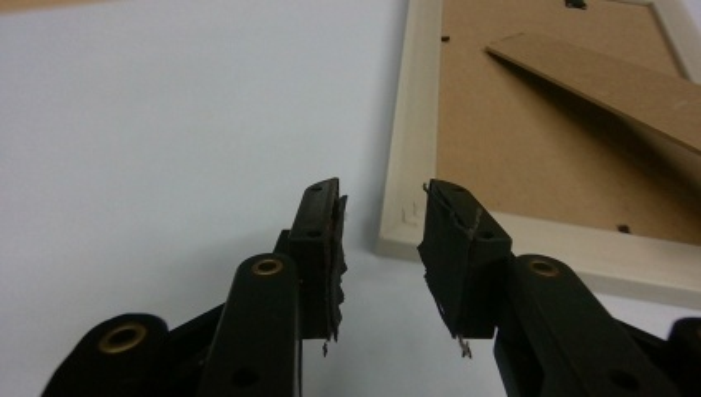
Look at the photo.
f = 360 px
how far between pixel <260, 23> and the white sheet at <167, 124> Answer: ~10.5 centimeters
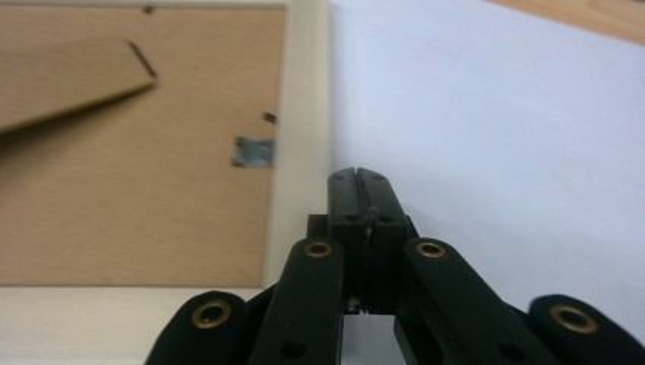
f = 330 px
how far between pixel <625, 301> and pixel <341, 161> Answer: ~12.6 centimeters
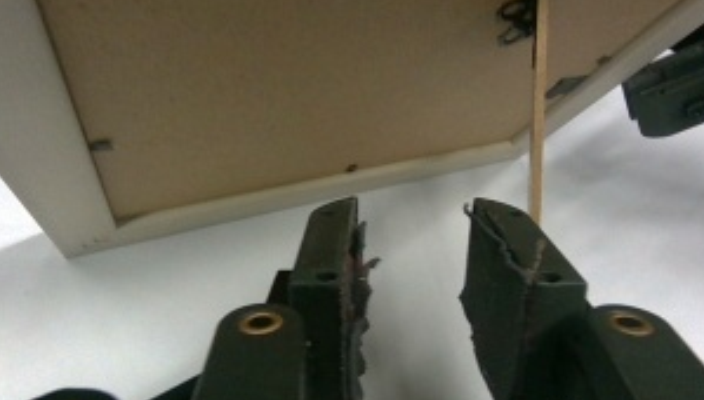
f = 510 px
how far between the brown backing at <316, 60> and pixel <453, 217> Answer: ~14.4 centimeters
